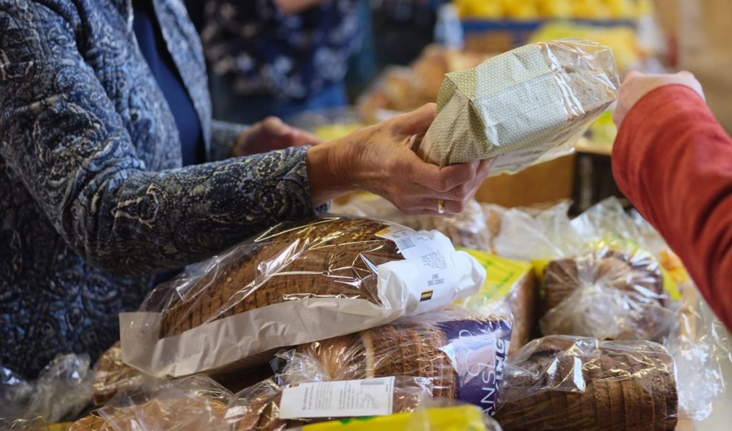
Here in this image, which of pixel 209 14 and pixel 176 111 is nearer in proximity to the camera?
pixel 176 111

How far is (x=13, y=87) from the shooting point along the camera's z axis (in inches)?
38.0

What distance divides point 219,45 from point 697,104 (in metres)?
2.19

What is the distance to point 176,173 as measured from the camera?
102 cm

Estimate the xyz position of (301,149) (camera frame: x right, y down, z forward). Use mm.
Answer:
(-88, -89, 1008)

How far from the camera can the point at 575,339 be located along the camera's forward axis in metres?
0.98

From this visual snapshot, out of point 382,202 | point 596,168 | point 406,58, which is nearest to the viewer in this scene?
point 382,202

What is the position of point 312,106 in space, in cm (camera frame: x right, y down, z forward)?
(-22, -46, 310)

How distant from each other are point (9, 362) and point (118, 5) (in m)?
0.59

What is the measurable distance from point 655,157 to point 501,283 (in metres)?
0.38

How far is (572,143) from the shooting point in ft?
3.45

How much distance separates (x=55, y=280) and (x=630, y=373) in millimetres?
853

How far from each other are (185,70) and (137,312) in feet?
1.70

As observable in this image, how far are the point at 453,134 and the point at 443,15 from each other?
11.7ft

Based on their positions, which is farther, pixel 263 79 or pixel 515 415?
pixel 263 79

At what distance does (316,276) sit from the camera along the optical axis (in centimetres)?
91

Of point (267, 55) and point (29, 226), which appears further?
point (267, 55)

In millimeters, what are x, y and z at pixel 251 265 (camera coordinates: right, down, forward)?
(-149, 65, 963)

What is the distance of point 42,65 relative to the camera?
3.17 feet

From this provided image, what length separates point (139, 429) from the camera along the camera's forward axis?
0.85 m

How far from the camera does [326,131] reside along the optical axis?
2.60 m

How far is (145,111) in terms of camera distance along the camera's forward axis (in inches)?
44.8

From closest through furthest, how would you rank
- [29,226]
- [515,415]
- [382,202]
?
[515,415] < [29,226] < [382,202]
